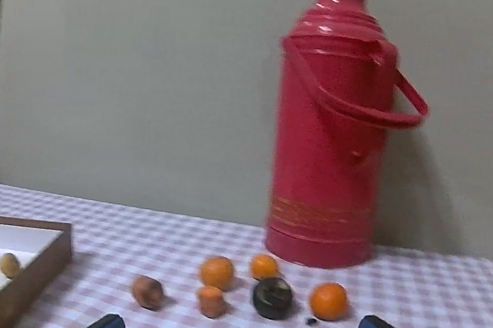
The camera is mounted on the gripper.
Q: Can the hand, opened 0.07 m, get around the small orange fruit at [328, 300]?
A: Yes
